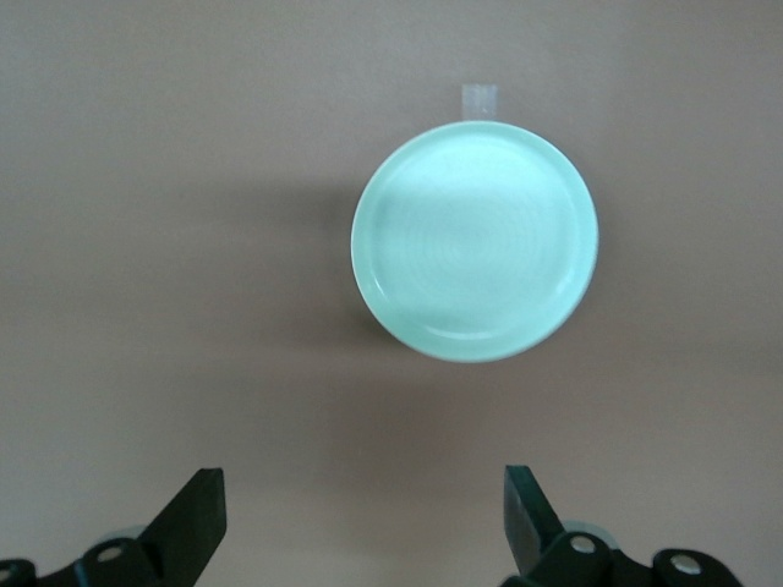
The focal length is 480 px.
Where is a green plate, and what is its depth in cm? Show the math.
Location: (474, 237)
Endpoints: (351, 241), (597, 241)
Size in pixels = 597 - 351 = 246 px
Physical size ≈ 18.5 cm
Depth = focal length * physical size / size in pixels = 480 * 18.5 / 246 = 36.1 cm
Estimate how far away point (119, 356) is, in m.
0.41
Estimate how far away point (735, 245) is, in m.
0.36
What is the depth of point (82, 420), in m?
0.44
